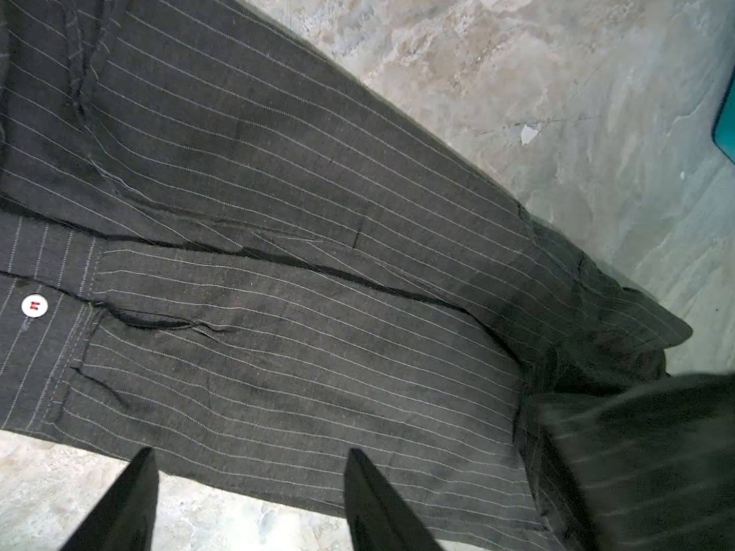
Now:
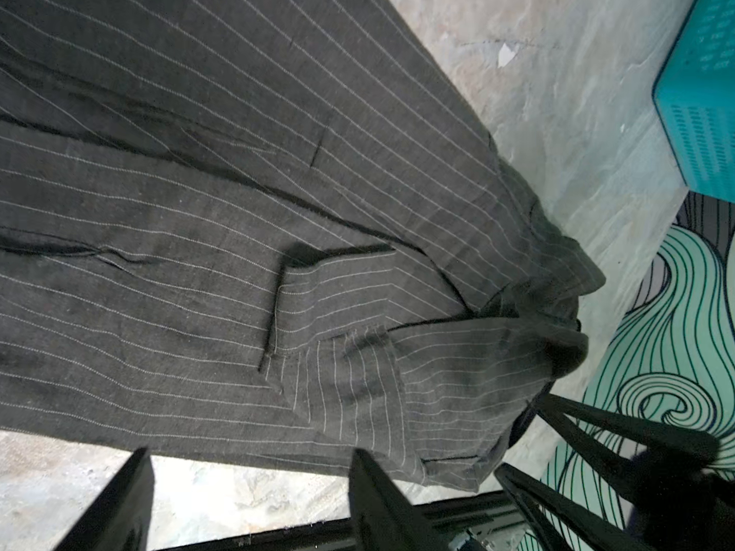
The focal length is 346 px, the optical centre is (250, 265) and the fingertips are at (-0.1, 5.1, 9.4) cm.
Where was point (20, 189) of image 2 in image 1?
[145, 284]
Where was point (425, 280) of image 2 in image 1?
[471, 338]
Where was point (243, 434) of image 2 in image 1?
[307, 479]
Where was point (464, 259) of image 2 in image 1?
[509, 316]
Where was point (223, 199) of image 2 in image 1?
[283, 280]
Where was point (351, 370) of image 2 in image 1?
[404, 423]
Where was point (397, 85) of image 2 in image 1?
[422, 179]
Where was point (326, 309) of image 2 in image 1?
[376, 365]
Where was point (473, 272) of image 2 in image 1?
[521, 329]
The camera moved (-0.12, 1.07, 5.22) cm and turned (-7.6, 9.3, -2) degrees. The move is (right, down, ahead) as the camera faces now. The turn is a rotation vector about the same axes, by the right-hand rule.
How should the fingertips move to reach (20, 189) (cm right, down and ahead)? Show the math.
Match in image 1: (145, 284)
Lens distortion: small
With the camera's turn undone = (145, 284) rotated by (7.6, -9.3, 2) degrees = (80, 233)
Shift in x = 80 - 20 = 60 px
Pixels from centre = 80 - 250 = -170 px
Depth = (focal length * move right - pixels from centre * move ahead) / shift = (346 * (-0.12) - (-170) * 5.22) / 60 = (-41.52 - (-887.4)) / 60 = 845.88 / 60 = 14.1 cm
Right of the camera = (x - centre x) * depth / focal length = (20 - 250) * 14.1 / 346 = -9.4 cm
Down from the camera = (y - centre y) * depth / focal length = (189 - 265) * 14.1 / 346 = -3.1 cm
Offset = (right, down, depth) - fingertips = (-9.4, -3.1, 14.1) - (-0.1, 5.1, 9.4) = (-9.3, -8.2, 4.7) cm
Between the fingers? no
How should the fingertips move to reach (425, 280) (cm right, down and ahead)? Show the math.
Match in image 1: (471, 338)
Lens distortion: small
With the camera's turn undone = (471, 338) rotated by (7.6, -9.3, 2) degrees = (394, 293)
Shift in x = 394 - 425 = -31 px
Pixels from centre = 394 - 250 = 144 px
Depth = (focal length * move right - pixels from centre * move ahead) / shift = (346 * (-0.12) - 144 * 5.22) / (-31) = (-41.52 - 751.68) / (-31) = -793.2 / (-31) = 25.6 cm
Right of the camera = (x - centre x) * depth / focal length = (425 - 250) * 25.6 / 346 = 12.9 cm
Down from the camera = (y - centre y) * depth / focal length = (280 - 265) * 25.6 / 346 = 1.1 cm
Offset = (right, down, depth) - fingertips = (12.9, 1.1, 25.6) - (-0.1, 5.1, 9.4) = (13.0, -4.0, 16.2) cm
Between the fingers? no
